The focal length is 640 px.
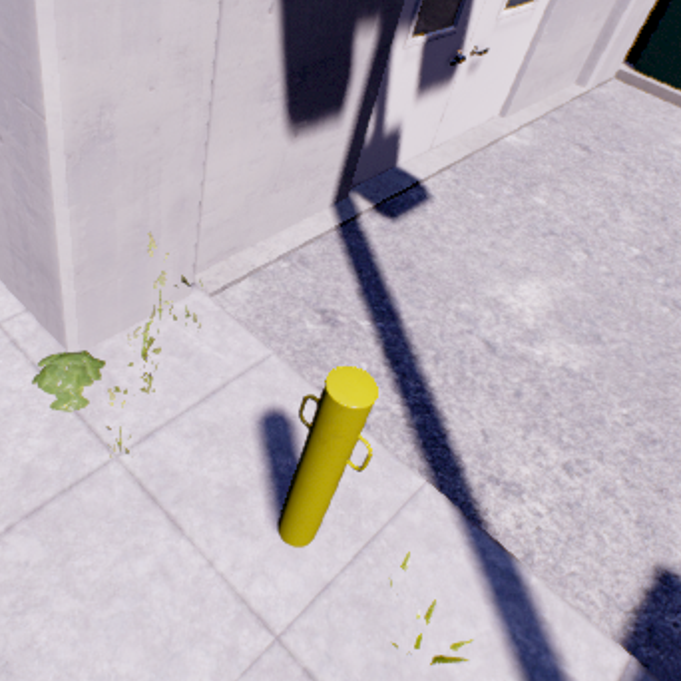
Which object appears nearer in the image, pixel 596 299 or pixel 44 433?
pixel 44 433

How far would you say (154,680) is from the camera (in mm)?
2770

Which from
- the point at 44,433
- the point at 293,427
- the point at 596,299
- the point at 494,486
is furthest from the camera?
the point at 596,299

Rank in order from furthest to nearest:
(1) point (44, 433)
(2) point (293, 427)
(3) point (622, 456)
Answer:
(3) point (622, 456), (2) point (293, 427), (1) point (44, 433)

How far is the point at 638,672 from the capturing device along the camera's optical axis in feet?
11.1

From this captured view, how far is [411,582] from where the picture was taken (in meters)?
3.38

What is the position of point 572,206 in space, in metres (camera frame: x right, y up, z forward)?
(2.32, 1.40, 6.73)

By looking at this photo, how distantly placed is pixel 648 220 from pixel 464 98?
88.5 inches

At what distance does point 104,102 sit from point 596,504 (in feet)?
12.0

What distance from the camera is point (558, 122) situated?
8111mm

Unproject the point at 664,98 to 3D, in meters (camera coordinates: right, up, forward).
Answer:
(4.51, 3.46, 9.37)

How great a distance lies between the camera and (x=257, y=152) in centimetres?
433

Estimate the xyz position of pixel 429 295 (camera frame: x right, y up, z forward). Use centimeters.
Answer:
(68, 38, 521)

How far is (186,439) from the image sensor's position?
3.60 m

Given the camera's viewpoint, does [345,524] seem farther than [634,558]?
No

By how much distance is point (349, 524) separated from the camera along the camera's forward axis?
138 inches

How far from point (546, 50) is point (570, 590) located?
606cm

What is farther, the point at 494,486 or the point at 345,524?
the point at 494,486

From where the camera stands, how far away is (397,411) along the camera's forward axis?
4.31 meters

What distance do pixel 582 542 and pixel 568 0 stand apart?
5830mm

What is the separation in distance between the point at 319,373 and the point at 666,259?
3.92 meters

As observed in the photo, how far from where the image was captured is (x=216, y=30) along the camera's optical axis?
3.07 metres

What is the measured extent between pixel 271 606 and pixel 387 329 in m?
2.29
